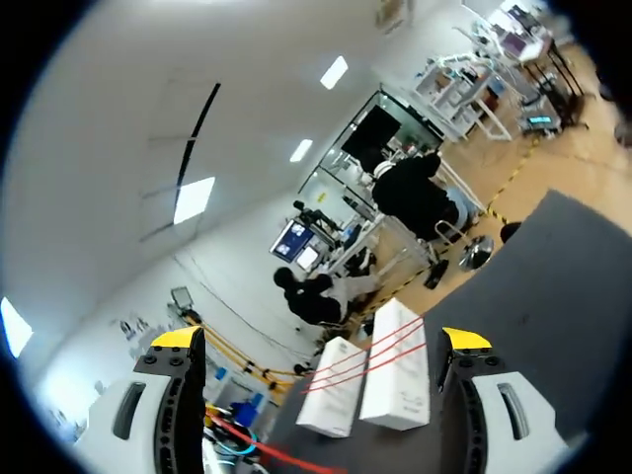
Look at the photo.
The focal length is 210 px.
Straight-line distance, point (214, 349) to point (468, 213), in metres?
Just about 2.510 metres.

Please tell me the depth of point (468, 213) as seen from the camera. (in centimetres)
The depth is 130.1 centimetres.

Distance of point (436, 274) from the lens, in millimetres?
Roughly 1667 millimetres.

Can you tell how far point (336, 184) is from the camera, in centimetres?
543.4 centimetres or so.

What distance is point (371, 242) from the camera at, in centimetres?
I'd estimate 411.3 centimetres.

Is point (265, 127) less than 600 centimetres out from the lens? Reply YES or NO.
YES

